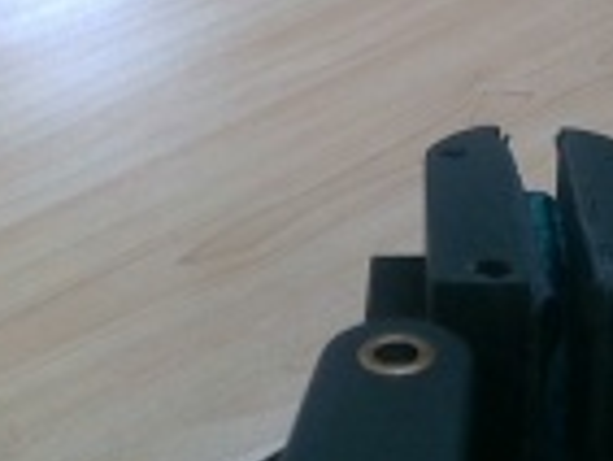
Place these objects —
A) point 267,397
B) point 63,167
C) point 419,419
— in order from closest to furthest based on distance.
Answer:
1. point 419,419
2. point 267,397
3. point 63,167

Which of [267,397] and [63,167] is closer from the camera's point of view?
[267,397]

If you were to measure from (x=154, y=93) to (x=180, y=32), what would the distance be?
0.04 meters

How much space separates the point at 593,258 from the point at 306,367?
227 millimetres

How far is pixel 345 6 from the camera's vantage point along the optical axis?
0.41m

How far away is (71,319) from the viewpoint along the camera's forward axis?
1.044 feet

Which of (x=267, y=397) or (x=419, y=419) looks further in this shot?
(x=267, y=397)

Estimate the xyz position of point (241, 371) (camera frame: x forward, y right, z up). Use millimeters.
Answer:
(304, -19, -44)

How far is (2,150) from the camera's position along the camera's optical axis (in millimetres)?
363

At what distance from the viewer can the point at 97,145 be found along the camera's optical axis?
0.36 meters

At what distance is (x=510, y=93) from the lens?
376mm

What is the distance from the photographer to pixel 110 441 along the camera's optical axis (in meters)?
0.29

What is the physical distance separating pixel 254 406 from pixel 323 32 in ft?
0.57

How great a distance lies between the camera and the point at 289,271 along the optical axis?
326mm

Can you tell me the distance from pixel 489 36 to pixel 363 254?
0.422 feet

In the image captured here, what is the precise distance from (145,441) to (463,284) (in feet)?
0.74

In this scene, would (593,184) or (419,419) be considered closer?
(419,419)

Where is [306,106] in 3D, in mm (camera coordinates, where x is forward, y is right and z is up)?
(373, 1, 49)

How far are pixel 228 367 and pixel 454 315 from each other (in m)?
0.23

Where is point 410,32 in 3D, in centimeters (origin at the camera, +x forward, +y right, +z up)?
(39.9, 4.6, 8.5)

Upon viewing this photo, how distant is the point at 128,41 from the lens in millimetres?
398

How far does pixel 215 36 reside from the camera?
39.9 centimetres

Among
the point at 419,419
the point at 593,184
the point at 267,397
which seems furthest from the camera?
the point at 267,397
